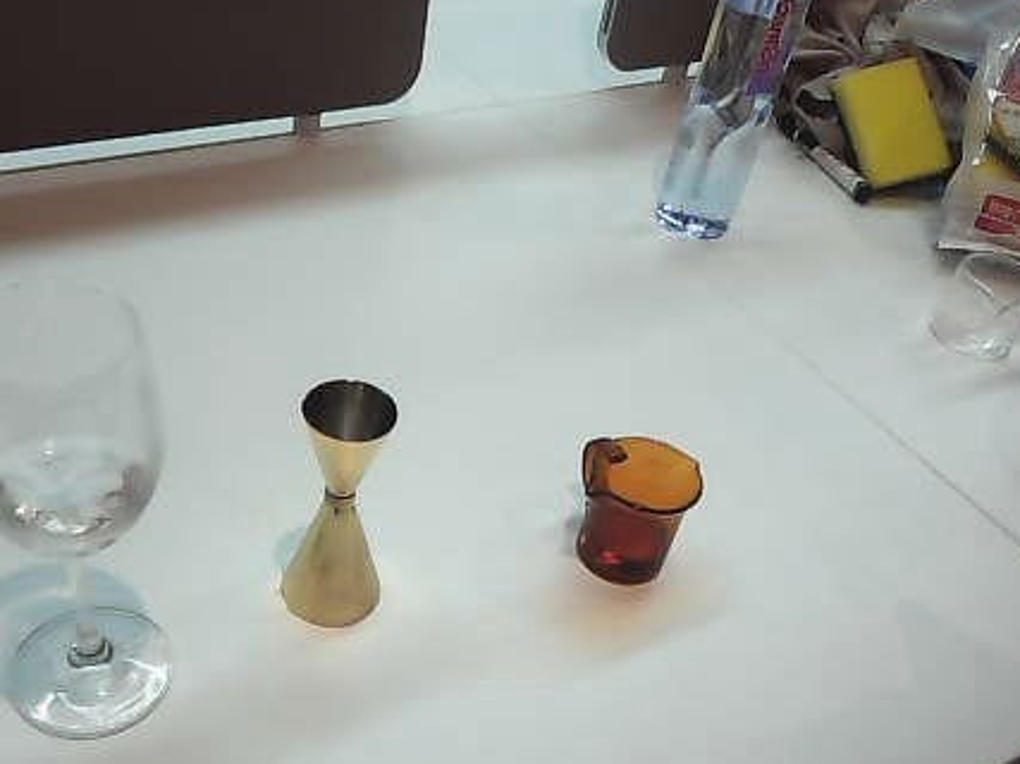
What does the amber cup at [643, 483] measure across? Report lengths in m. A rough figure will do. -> I'd estimate 0.05 m.
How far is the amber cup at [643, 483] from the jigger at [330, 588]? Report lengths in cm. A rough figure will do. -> Somewhere around 18 cm.
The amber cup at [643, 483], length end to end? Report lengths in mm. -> Estimated 80 mm.
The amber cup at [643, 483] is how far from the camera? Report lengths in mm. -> Roughly 581 mm from the viewpoint.
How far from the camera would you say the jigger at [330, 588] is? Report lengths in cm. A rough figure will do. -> Its depth is about 54 cm.
